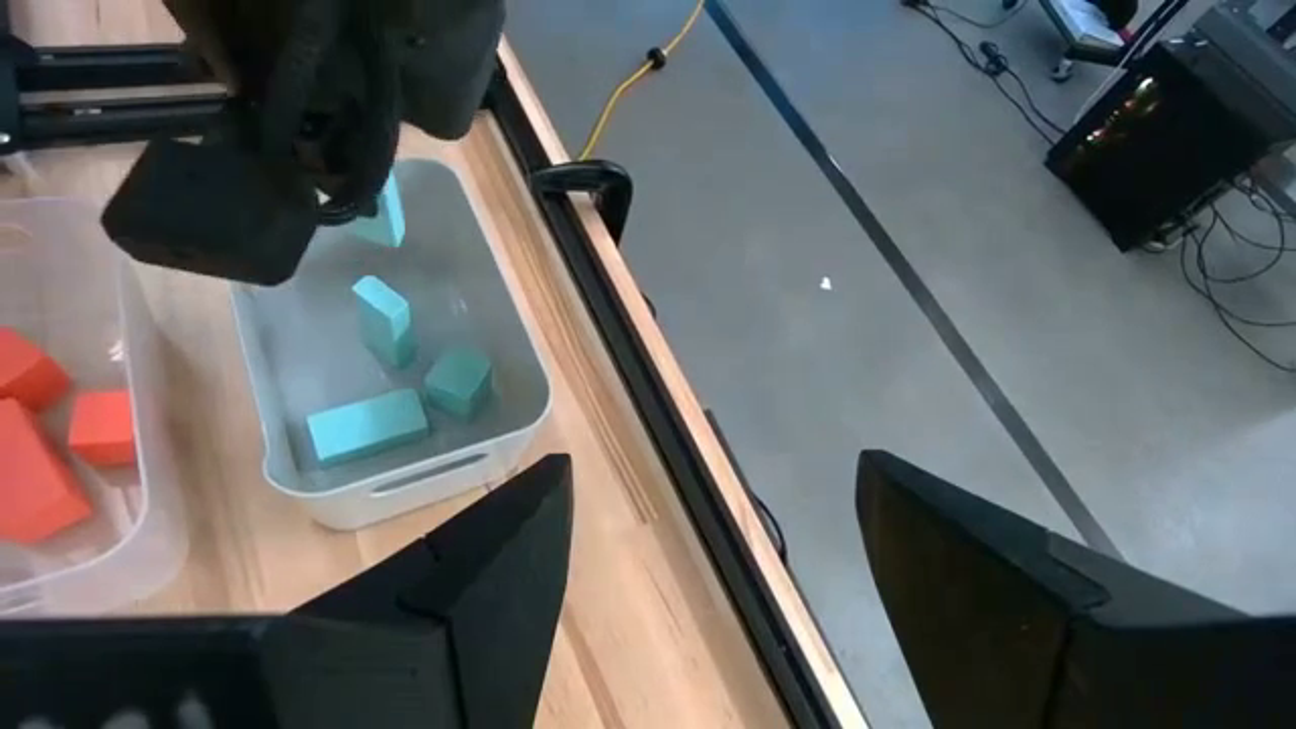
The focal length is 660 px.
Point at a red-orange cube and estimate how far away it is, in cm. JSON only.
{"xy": [102, 436], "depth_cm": 32.1}
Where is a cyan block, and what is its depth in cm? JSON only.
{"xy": [375, 424], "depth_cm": 37.8}
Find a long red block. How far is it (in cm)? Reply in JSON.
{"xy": [43, 497], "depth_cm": 30.2}
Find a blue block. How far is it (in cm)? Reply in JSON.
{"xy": [385, 306], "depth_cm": 36.6}
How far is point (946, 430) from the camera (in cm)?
166.5
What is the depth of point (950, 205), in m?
2.17
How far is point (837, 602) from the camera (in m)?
1.34
